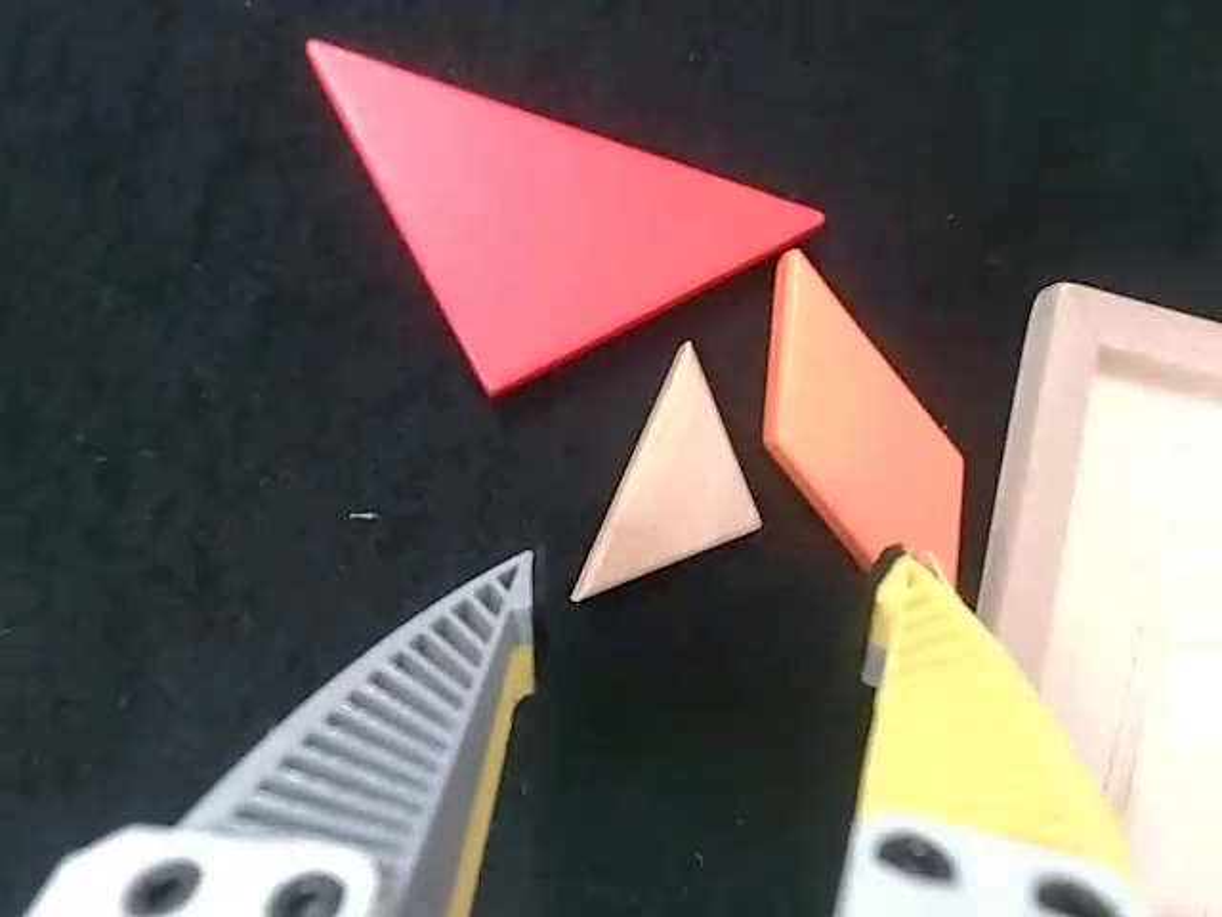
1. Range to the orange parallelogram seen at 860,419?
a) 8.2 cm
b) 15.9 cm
b)
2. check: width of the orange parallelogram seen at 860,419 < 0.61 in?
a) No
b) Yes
a)
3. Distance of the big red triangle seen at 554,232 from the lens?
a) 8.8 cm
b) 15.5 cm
b)
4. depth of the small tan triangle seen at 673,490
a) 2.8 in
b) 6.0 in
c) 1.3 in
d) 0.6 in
b)
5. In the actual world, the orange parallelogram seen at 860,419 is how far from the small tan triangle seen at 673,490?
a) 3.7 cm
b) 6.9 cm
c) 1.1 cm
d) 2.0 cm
a)
